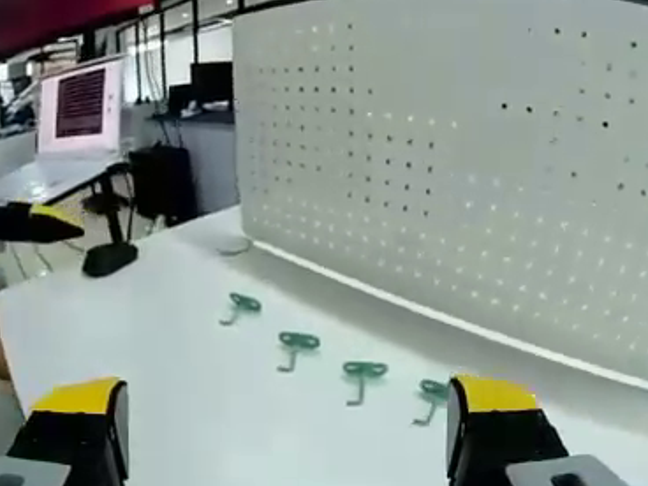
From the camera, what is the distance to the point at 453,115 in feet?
1.13

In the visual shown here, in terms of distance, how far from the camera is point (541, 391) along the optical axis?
315 mm

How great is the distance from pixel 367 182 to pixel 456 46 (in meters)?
0.19

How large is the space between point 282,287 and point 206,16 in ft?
16.89

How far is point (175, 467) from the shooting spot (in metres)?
0.24

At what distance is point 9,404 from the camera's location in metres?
0.25

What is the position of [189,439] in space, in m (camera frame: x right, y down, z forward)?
(-0.109, 0.171, 0.272)

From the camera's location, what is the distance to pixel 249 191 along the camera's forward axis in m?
0.58

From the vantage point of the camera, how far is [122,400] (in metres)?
0.09

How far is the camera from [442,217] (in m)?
0.39

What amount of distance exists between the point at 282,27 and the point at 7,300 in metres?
0.57

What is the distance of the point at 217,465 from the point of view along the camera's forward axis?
251mm

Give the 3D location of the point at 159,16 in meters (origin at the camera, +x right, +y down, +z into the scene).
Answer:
(-2.489, -3.476, 4.551)

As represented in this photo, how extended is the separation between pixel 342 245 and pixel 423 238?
0.12 meters

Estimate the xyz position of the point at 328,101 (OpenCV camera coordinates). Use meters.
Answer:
(0.007, -0.172, 0.432)

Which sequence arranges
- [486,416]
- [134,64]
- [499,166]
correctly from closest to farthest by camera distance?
[486,416] → [499,166] → [134,64]

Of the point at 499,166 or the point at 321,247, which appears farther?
the point at 321,247

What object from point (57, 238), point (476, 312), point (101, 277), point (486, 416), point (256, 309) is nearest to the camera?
point (486, 416)

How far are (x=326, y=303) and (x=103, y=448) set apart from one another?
0.41 meters

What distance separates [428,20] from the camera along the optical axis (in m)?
0.32

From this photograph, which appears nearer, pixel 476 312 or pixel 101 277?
pixel 476 312

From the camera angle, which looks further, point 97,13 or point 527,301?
point 97,13

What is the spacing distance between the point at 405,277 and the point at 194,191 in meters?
2.49
